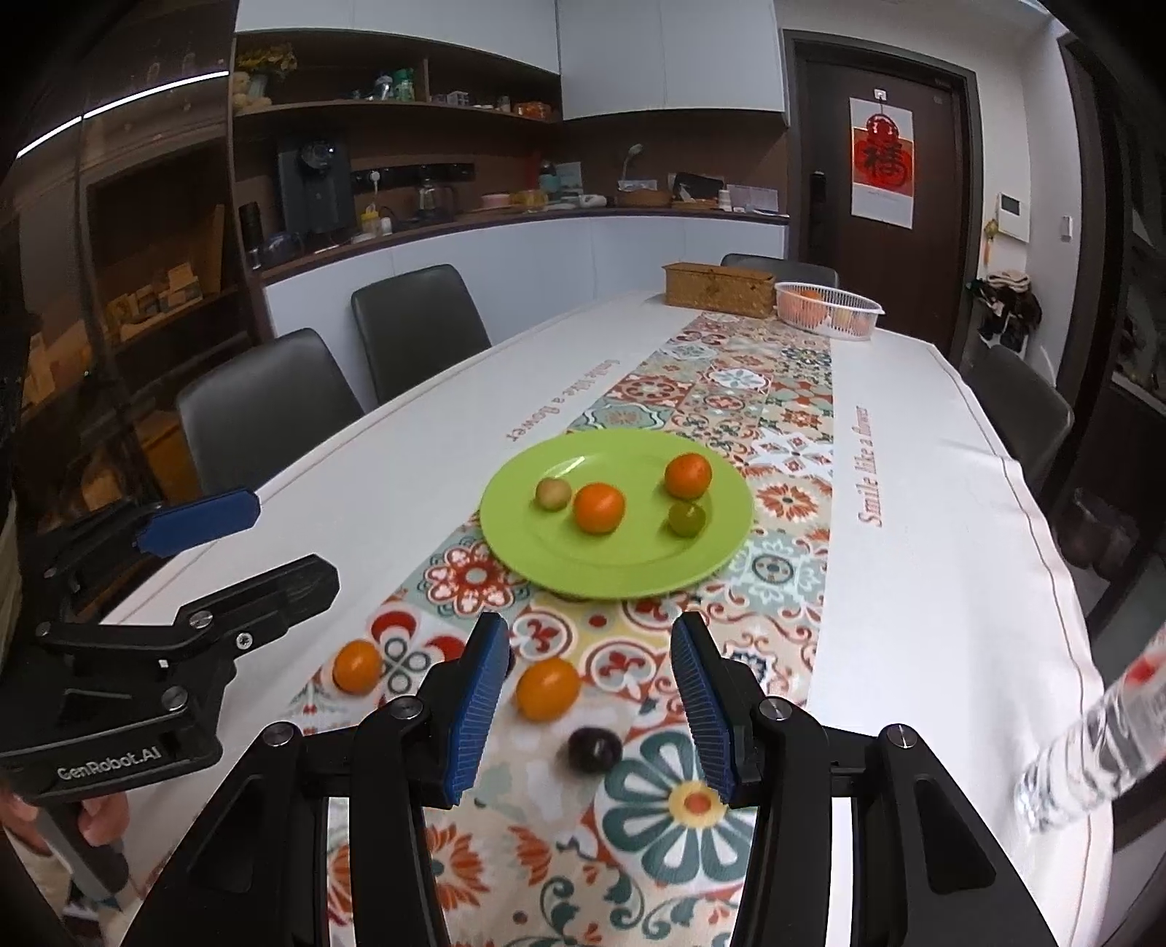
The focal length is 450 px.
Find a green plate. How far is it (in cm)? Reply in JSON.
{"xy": [627, 569], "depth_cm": 30.9}
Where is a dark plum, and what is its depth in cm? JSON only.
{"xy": [595, 749], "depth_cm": 19.6}
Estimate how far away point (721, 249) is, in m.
1.67
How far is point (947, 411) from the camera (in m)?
0.53
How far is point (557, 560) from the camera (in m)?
0.31
